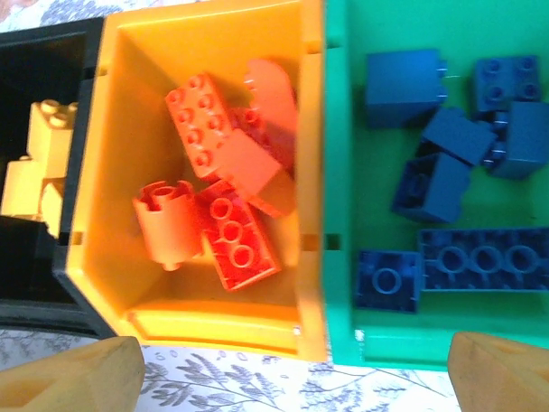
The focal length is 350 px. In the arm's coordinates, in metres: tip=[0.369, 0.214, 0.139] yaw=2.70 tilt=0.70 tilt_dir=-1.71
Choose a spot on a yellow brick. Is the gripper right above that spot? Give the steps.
Yellow brick: at (51, 126)
Spot straight below the gripper: (328, 330)
Offset right in the picture ≈ -0.171 m
Offset up in the picture ≈ 0.121 m
Picture right, in the arm's axes = (cos(yaw), sin(yaw)) = (cos(2.70), sin(2.70)) = (-0.904, 0.427)
Picture up, in the arm's axes = (-sin(yaw), cos(yaw)) = (-0.427, -0.904)
Move = offset right × picture right + offset up × picture up = -0.171 × (-0.904, 0.427) + 0.121 × (-0.427, -0.904) = (0.103, -0.182) m
New position = tip + move = (0.369, 0.214) + (0.103, -0.182) = (0.472, 0.032) m
Length of the move = √(0.103² + (-0.182)²) = 0.209 m
Lined up (within 0.02 m)? 0.209 ≥ 0.02, so no
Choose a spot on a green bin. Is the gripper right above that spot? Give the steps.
Green bin: at (470, 31)
Spot straight below the gripper: (328, 330)
Offset right in the picture ≈ 0.072 m
Offset up in the picture ≈ 0.135 m
Picture right, in the arm's axes = (cos(yaw), sin(yaw)) = (cos(2.70), sin(2.70)) = (-0.904, 0.427)
Picture up, in the arm's axes = (-sin(yaw), cos(yaw)) = (-0.427, -0.904)
Move = offset right × picture right + offset up × picture up = 0.072 × (-0.904, 0.427) + 0.135 × (-0.427, -0.904) = (-0.123, -0.091) m
New position = tip + move = (0.369, 0.214) + (-0.123, -0.091) = (0.246, 0.123) m
Length of the move = √((-0.123)² + (-0.091)²) = 0.153 m
Lined up (within 0.02 m)? 0.153 ≥ 0.02, so no
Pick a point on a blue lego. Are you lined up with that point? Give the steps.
Blue lego: at (404, 90)
Spot straight below the gripper: (328, 330)
Offset right in the picture ≈ 0.042 m
Offset up in the picture ≈ 0.119 m
Picture right, in the arm's axes = (cos(yaw), sin(yaw)) = (cos(2.70), sin(2.70)) = (-0.904, 0.427)
Picture up, in the arm's axes = (-sin(yaw), cos(yaw)) = (-0.427, -0.904)
Move = offset right × picture right + offset up × picture up = 0.042 × (-0.904, 0.427) + 0.119 × (-0.427, -0.904) = (-0.089, -0.090) m
New position = tip + move = (0.369, 0.214) + (-0.089, -0.090) = (0.280, 0.124) m
Length of the move = √((-0.089)² + (-0.090)²) = 0.127 m
Lined up (within 0.02 m)? 0.127 ≥ 0.02, so no
